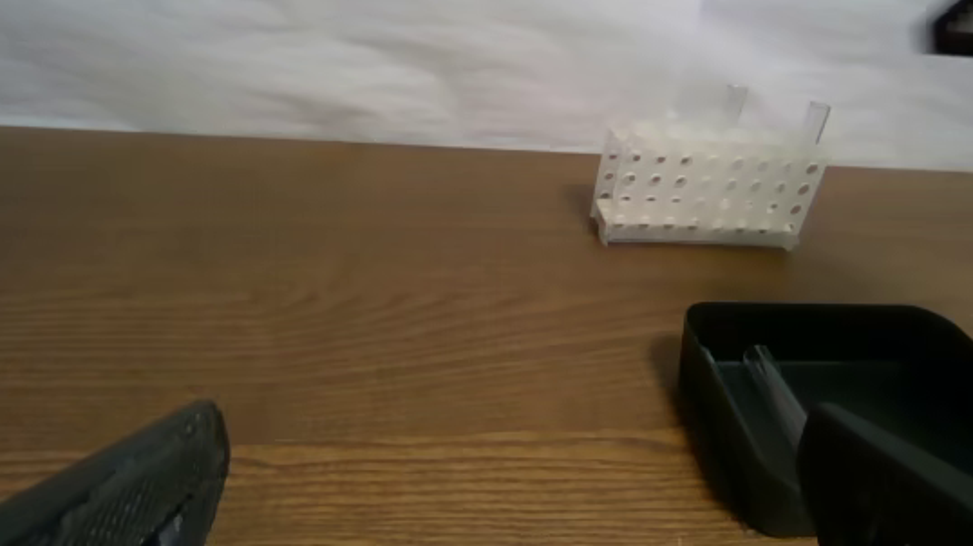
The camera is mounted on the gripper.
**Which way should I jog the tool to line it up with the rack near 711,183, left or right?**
right

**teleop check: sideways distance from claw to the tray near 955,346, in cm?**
right: 27.4 cm

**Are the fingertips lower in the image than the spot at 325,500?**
no

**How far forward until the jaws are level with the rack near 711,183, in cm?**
38.1 cm

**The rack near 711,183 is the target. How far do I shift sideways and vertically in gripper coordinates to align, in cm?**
right: 15.6 cm, then down: 11.1 cm

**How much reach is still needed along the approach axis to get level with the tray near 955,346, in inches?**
9.0 in

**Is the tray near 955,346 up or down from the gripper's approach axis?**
down

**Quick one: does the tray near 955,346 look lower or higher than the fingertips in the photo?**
higher

